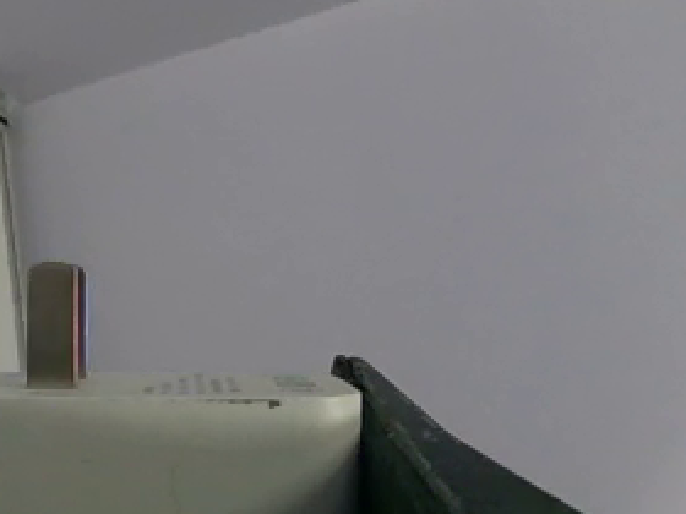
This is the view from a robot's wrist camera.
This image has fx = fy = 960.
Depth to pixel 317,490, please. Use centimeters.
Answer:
11.8 centimeters
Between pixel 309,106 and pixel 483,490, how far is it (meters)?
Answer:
0.827 meters
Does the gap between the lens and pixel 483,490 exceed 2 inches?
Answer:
yes
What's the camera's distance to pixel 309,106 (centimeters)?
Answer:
90.3 centimeters
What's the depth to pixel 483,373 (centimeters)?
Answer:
83.0 centimeters
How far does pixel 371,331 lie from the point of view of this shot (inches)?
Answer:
33.6 inches
